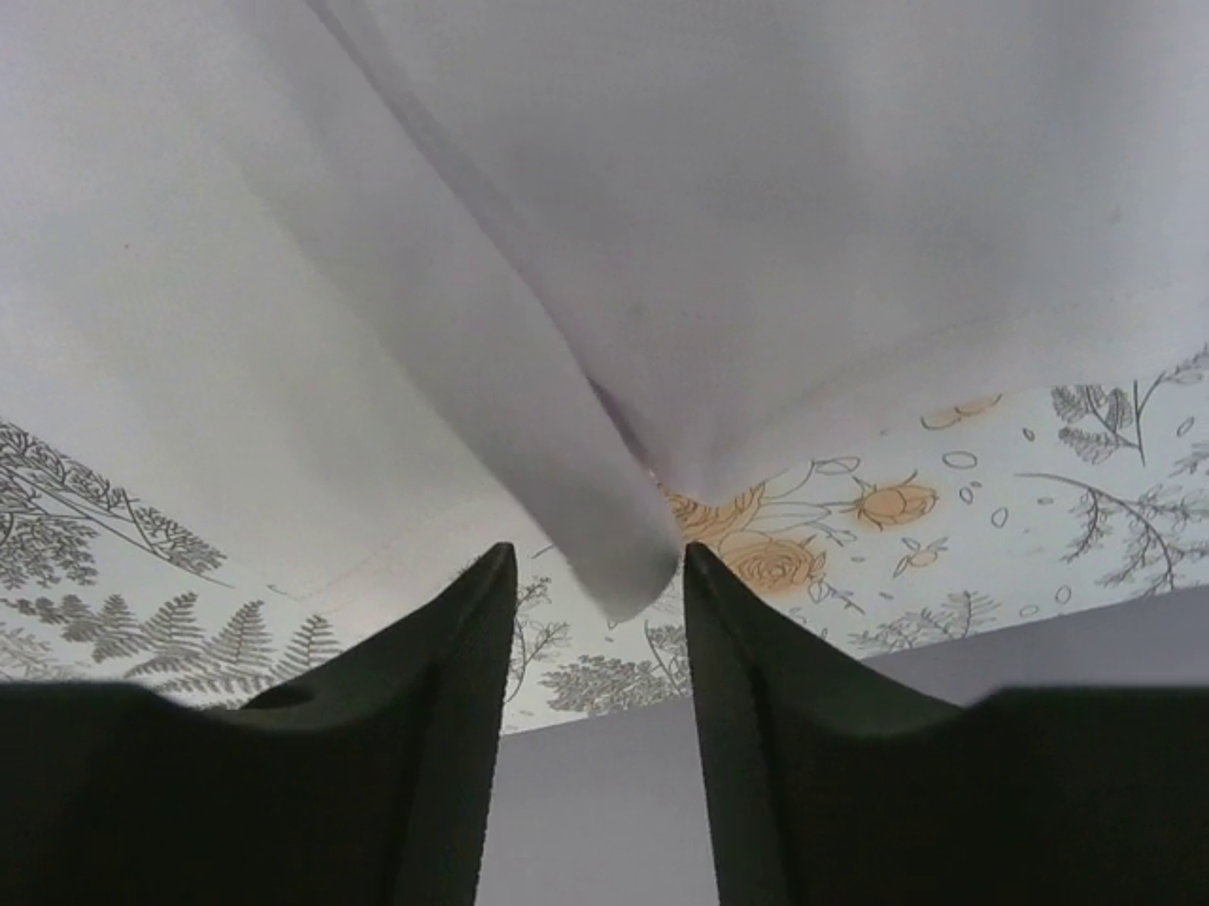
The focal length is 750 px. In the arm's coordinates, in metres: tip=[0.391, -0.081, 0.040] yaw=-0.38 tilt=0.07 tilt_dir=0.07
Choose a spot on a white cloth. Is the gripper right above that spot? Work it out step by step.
White cloth: at (690, 244)
Where the gripper would land: (592, 453)
Offset right in the picture ≈ 0.017 m
Offset up in the picture ≈ 0.053 m
Picture right, in the arm's axes = (cos(yaw), sin(yaw)) = (cos(-0.38), sin(-0.38)) = (0.929, -0.371)
Picture up, in the arm's axes = (-sin(yaw), cos(yaw)) = (0.371, 0.929)
Move = offset right · picture right + offset up · picture up = 0.017 · (0.929, -0.371) + 0.053 · (0.371, 0.929) = (0.035, 0.043) m
Goal = tip + move = (0.391, -0.081) + (0.035, 0.043) = (0.426, -0.038) m
Distance to move = √(0.035² + 0.043²) = 0.055 m
Lined up (within 0.02 m)? 0.055 ≥ 0.02, so no
